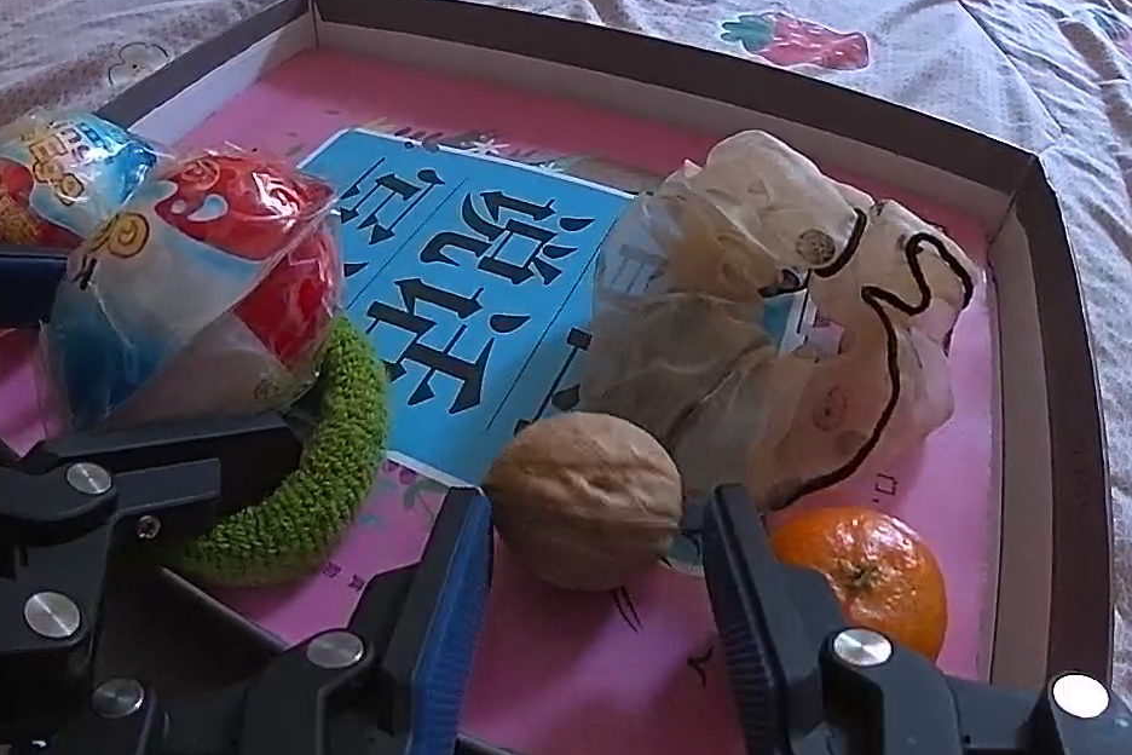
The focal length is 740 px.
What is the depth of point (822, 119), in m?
0.245
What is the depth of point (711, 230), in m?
0.162
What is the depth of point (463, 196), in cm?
22.3
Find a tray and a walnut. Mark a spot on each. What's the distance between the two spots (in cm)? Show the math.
Tray: at (1052, 318), depth ≈ 17.9 cm
Walnut: at (587, 500), depth ≈ 11.9 cm
Difference in the image plane ≈ 13.0 cm
Depth difference = 17.9 - 11.9 = 6.0 cm
Total distance = √(difference in the image plane² + depth difference²) = √(13.0² + 6.0²) = 14.3 cm
